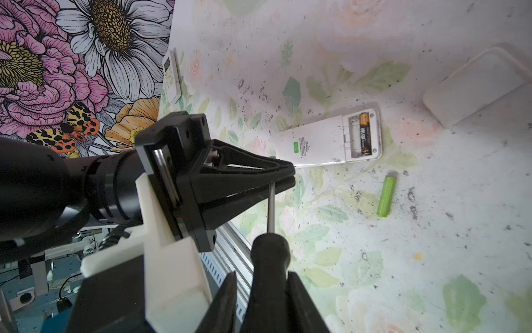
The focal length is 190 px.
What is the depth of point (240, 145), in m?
0.363
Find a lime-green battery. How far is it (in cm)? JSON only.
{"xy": [386, 197], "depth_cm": 20.1}
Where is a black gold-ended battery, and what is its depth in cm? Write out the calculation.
Position in the image: (364, 134)
Edges: (363, 112), (366, 155)
Size in the image = √((366 − 363)² + (155 − 112)²) = 43 px
Real size ≈ 4.5 cm
Depth = focal length × real size / size in the image = 190 × 4.5 / 43 = 19.9 cm
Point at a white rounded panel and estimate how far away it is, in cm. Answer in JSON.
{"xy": [475, 86], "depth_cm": 16.0}
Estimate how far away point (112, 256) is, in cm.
7.9
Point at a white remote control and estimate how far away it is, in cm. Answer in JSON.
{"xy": [316, 144], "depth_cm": 24.2}
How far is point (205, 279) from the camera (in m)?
0.074
